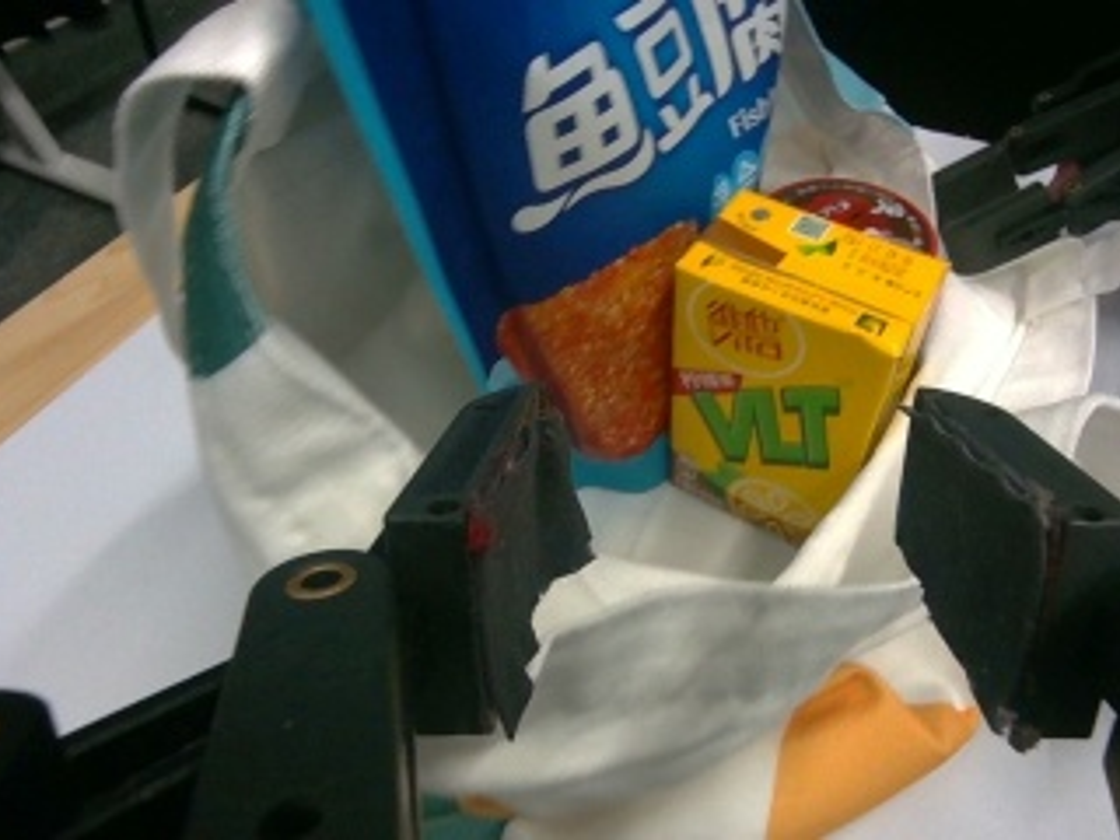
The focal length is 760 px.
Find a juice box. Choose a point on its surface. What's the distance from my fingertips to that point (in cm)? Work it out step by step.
Where the fingertips would meet: at (725, 434), depth ≈ 11.2 cm
Juice box: at (803, 295), depth ≈ 19.5 cm
Forward = object depth - fingertip depth = 19.5 - 11.2 = 8.3 cm
Right of the fingertips ≈ 2.7 cm
Down from the fingertips ≈ -3.4 cm
Straight-line distance = √(forward² + right² + down²) = √(8.3² + 2.7² + (-3.4)²) = 9.4 cm
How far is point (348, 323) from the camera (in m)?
0.22
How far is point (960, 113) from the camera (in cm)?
50.9
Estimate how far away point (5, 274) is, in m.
1.31
